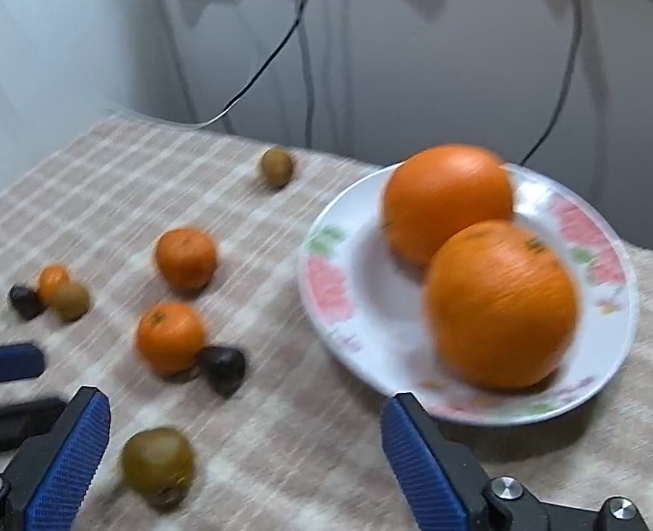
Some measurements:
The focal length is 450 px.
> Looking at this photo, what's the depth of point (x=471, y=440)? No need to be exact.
Approximately 18 centimeters.
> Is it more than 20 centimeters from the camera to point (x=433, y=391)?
No.
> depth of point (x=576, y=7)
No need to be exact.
Approximately 29 centimeters.
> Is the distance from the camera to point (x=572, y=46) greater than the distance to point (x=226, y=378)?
Yes.
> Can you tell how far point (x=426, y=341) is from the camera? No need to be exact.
Approximately 22 centimeters.
